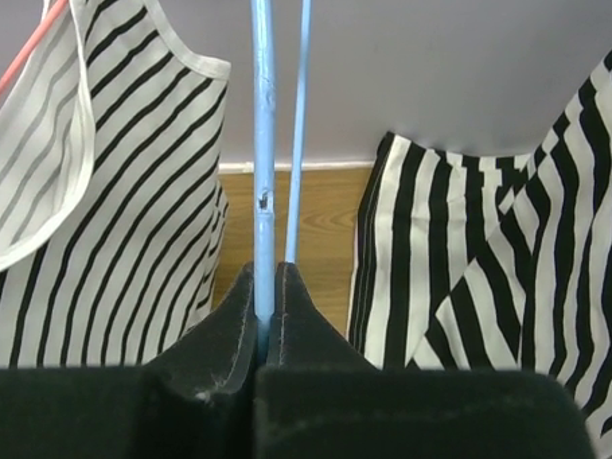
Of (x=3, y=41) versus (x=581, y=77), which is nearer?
(x=3, y=41)

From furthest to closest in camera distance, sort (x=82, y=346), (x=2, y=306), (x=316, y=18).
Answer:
1. (x=316, y=18)
2. (x=82, y=346)
3. (x=2, y=306)

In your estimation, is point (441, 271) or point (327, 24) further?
point (441, 271)

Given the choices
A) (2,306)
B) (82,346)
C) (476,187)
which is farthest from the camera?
(476,187)

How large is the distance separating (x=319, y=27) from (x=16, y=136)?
255 mm

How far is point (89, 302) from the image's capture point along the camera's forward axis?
33.2 cm

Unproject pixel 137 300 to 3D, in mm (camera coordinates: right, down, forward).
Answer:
(-120, 51, 376)

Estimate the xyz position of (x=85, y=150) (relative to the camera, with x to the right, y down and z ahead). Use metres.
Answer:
(-0.114, -0.041, 0.267)

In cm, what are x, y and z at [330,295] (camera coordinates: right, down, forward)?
(2.4, 6.6, 53.7)

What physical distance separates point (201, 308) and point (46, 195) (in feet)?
0.761

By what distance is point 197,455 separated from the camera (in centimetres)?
5.3

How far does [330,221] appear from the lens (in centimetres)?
57.0

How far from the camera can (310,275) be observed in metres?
0.547

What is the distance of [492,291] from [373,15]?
0.260 metres

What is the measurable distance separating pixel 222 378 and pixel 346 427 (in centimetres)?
4.3

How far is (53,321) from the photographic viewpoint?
0.302 metres

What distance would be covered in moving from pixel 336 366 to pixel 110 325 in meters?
0.307

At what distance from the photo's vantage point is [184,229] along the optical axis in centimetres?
40.0

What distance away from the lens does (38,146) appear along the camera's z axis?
275 mm

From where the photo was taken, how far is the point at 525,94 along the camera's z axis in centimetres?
49.4

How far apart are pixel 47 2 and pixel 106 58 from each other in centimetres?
3.9

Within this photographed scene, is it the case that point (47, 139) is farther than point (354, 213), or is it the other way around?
point (354, 213)

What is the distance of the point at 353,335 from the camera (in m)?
0.512
